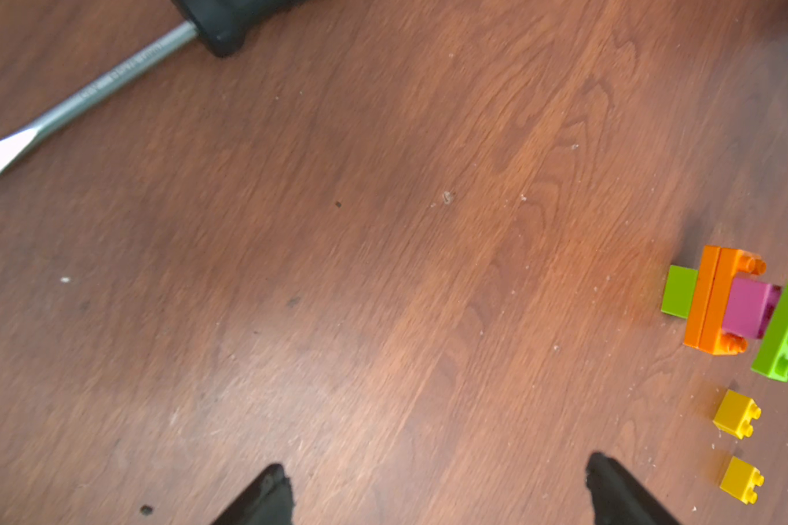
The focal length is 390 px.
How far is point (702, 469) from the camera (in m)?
0.34
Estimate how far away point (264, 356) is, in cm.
15.3
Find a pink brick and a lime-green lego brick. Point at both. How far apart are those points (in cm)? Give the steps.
Pink brick: at (752, 301), depth ~ 24.0 cm
Lime-green lego brick: at (787, 339), depth ~ 23.2 cm
Difference across the image ~ 2.5 cm
Depth difference = 24.0 - 23.2 = 0.8 cm
Straight-line distance = sqrt(difference across the image**2 + depth difference**2) = sqrt(2.5**2 + 0.8**2) = 2.6 cm
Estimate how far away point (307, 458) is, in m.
0.17
